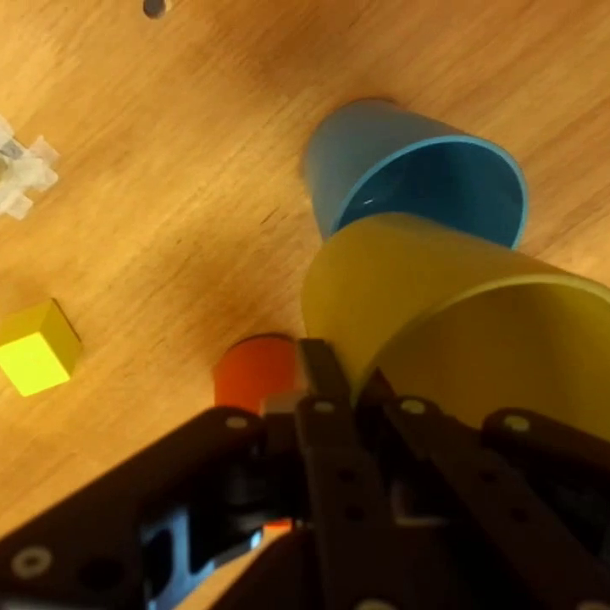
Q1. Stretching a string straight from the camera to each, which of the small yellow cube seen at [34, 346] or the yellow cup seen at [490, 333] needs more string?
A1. the small yellow cube

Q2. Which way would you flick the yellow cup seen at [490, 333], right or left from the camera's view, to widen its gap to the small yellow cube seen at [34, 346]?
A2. right

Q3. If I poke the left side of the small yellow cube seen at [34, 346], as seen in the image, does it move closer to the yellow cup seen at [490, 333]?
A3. yes

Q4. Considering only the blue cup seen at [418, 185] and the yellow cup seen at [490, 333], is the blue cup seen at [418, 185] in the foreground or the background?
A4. the background

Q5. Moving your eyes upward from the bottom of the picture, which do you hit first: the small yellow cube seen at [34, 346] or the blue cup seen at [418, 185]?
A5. the small yellow cube

